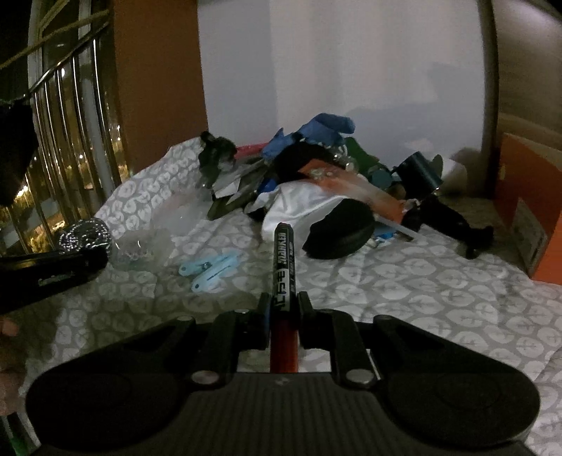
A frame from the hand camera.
**Question:** I want the one farther from the camera, the black round case or the marker. Reply in plain English.
**Answer:** Of the two, the black round case and the marker, the farther is the black round case.

**Question:** Which one is more in the foreground, the blue glove or the white cloth @ (x=301, y=207)? Reply in plain English.
**Answer:** From the camera's viewpoint, the closer of the blue glove and the white cloth @ (x=301, y=207) is the white cloth.

**Question:** open gripper how much for the black round case in metres? Reply in plain English.
**Answer:** Side to side, the width of the black round case is about 0.04 metres.

